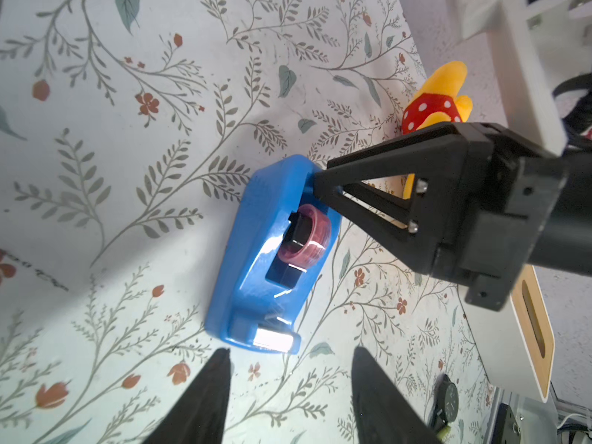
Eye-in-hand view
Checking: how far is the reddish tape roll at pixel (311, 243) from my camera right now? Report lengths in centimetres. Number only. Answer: 15
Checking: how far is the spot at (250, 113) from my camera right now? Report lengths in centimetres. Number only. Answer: 18
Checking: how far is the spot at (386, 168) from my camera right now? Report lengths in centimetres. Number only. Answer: 13
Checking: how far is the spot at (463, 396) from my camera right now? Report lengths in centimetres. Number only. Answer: 33
